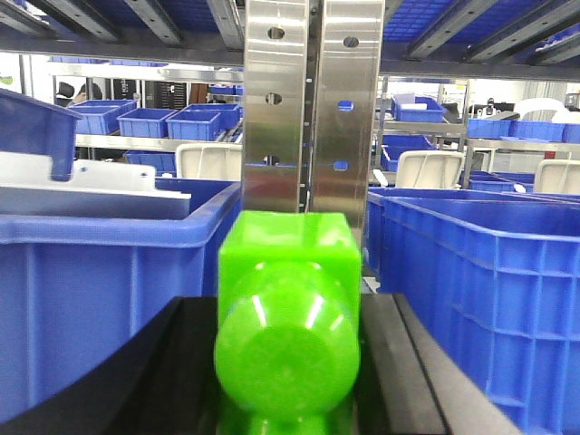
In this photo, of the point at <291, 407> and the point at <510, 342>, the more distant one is the point at <510, 342>.
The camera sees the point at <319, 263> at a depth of 9cm.
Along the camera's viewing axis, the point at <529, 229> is 74cm out.
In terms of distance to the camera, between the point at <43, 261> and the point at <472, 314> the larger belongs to the point at <472, 314>.
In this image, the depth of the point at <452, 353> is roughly 39cm.
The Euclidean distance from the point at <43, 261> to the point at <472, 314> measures 32cm.
